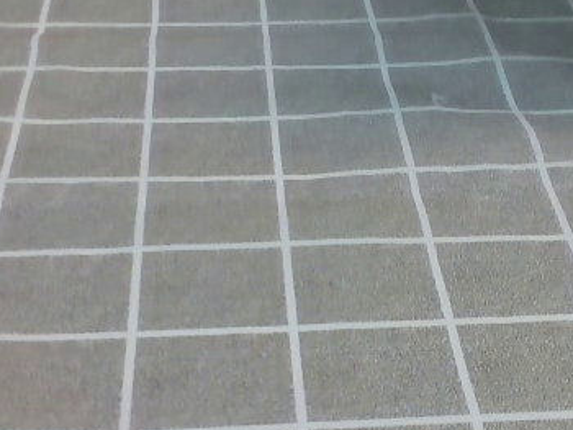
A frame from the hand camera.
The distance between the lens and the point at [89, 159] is 0.37 meters.
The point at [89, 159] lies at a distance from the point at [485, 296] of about 0.16 meters.
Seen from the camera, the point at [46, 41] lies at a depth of 0.44 meters.
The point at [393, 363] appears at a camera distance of 0.29 meters.
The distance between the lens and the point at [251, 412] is 0.28 meters.
